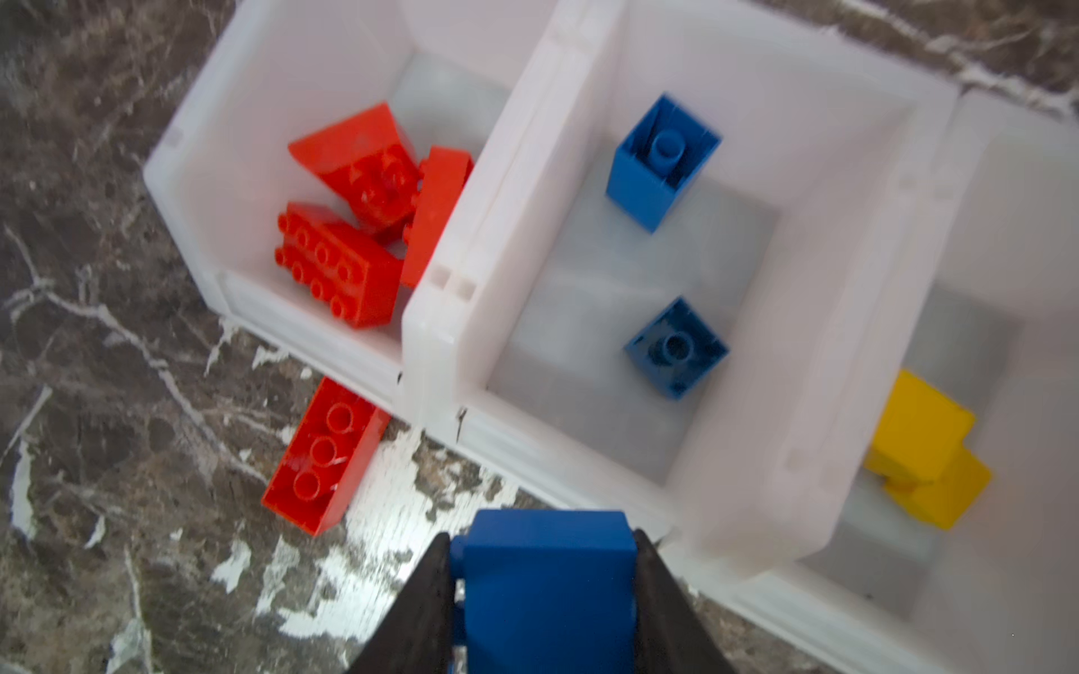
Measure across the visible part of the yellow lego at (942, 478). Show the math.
Physical size ≈ 3.5 cm
Endpoints: (910, 514), (968, 450)
Apparent size = √((968 − 910)² + (514 − 450)²) = 86 px
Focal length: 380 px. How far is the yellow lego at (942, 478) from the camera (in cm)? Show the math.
Depth = focal length × physical size / apparent size = 380 × 3.5 / 86 = 15.5 cm
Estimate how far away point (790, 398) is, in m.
0.117
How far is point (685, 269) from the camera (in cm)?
19.4
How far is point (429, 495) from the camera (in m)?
0.195
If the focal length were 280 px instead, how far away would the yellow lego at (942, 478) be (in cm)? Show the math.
Depth = focal length × physical size / apparent size = 280 × 3.5 / 86 = 11.4 cm
